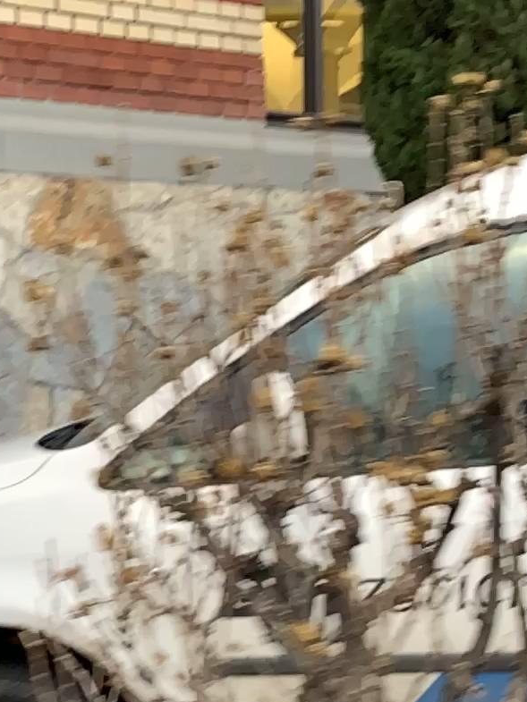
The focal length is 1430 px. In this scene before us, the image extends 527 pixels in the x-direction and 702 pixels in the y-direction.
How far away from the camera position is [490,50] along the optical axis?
506cm

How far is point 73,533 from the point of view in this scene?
2.99 m

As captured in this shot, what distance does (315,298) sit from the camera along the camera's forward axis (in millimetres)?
1433

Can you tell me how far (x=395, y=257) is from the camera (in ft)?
4.94
